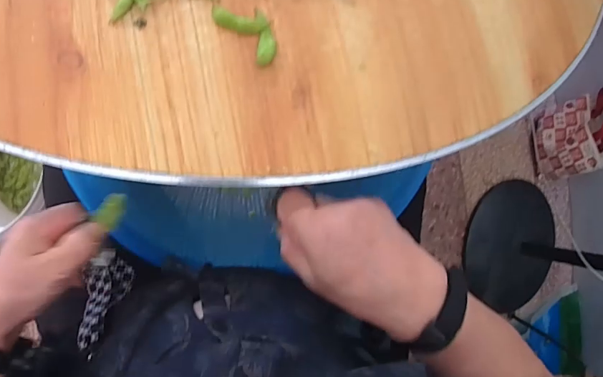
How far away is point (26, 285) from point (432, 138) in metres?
0.315

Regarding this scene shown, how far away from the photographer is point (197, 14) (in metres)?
0.284

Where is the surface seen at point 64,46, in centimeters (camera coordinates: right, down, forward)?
(-16.1, -10.0, 26.1)

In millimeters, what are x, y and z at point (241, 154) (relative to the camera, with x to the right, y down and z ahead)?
(-40, -23, 291)

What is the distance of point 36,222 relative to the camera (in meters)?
0.283

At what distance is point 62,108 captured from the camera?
0.856 ft

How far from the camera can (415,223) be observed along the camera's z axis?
1160 mm

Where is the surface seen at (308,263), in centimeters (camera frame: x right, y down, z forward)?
(0.6, 5.2, 30.6)

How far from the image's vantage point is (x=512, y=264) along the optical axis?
1153mm

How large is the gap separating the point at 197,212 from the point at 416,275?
0.330m

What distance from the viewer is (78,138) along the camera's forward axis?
0.264 meters

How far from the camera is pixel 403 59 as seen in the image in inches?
12.70

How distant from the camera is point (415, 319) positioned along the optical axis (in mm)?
292

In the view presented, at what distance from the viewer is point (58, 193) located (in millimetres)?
490
